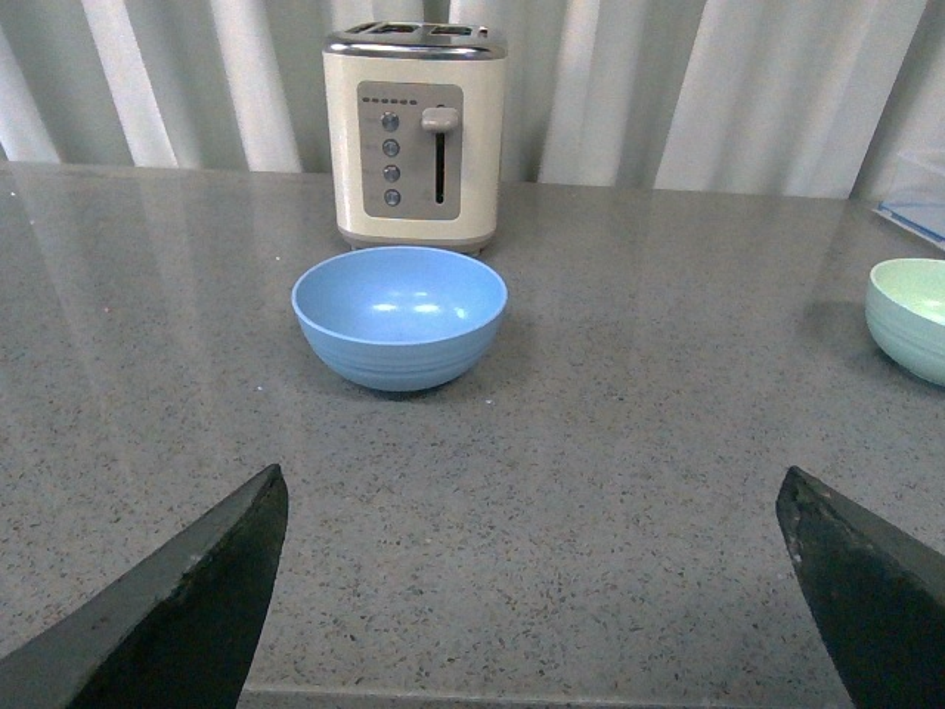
How much space is there between your fingertips and the cream toaster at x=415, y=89 in centimeters?
=> 42.8 cm.
How much space is there between your fingertips and the blue bowl at x=399, y=318 in centimeters?
=> 33.9 cm.
